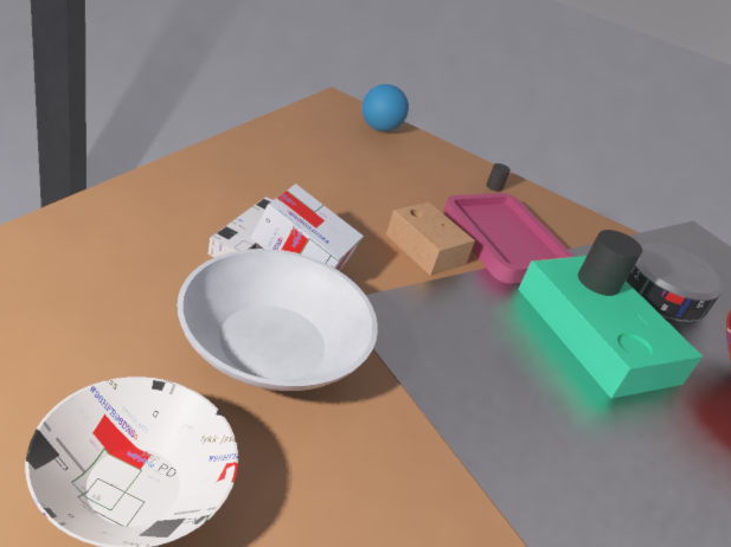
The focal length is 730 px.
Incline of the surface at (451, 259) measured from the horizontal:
90 degrees
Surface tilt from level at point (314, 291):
43 degrees
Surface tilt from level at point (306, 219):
15 degrees
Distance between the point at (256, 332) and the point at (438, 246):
200mm
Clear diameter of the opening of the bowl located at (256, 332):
141mm
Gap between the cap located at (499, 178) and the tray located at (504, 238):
33mm
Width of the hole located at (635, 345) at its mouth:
29mm
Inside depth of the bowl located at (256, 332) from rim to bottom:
32mm
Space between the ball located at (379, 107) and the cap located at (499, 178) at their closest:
124mm
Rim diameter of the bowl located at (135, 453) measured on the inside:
116mm
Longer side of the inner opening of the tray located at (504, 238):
109mm
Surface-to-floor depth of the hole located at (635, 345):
4mm
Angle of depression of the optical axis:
36 degrees
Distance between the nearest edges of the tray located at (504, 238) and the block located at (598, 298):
9mm
